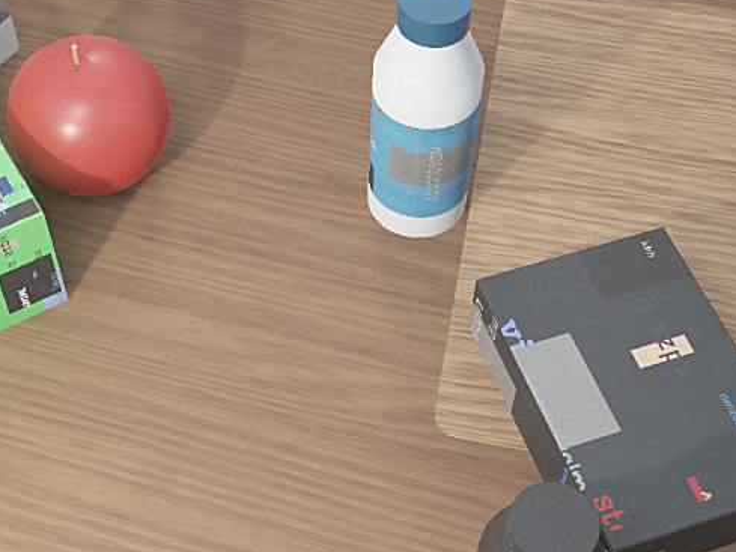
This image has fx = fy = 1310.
From this vantage point, how far off is the surface at column 392, row 53, in cm? Roughly is fine. Just the number.
54
From this vantage point, how far off is the box at column 638, row 402, in cm? Roughly is fine. Just the number.
53
From this vantage point, how far off is the surface at column 599, row 489, in cm? Roughly is fine. Just the number.
50
From this vantage point, how far off is the surface at column 24, row 149, in cm? Roughly is fine. Just the number.
59
From this vantage point, how far off is the surface at column 705, row 250, in cm? Roughly is fine. Just the number.
62
